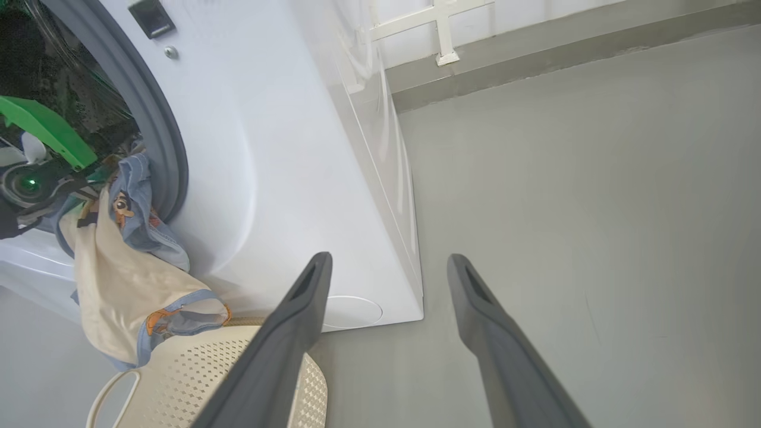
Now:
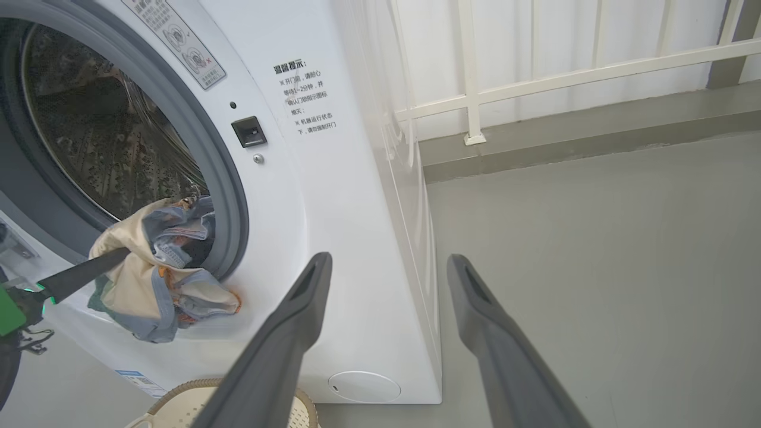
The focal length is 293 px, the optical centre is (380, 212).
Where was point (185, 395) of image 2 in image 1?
[170, 342]
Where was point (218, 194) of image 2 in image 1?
[137, 109]
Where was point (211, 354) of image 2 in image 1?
hidden
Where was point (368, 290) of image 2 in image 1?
[331, 205]
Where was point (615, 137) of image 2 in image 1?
[594, 44]
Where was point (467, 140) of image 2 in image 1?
[439, 60]
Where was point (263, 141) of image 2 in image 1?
[170, 28]
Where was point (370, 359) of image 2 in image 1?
[347, 282]
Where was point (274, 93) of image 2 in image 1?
out of view
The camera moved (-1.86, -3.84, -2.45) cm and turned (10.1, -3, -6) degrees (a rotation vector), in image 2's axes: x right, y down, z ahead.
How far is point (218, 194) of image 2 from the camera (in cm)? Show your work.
Match in image 1: (137, 109)
Lens distortion: too large to triangulate
Depth by eye ≈ 25.1 cm
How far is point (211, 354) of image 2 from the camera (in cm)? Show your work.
Match in image 1: hidden, so can't triangulate
Depth by eye ≈ 36.6 cm
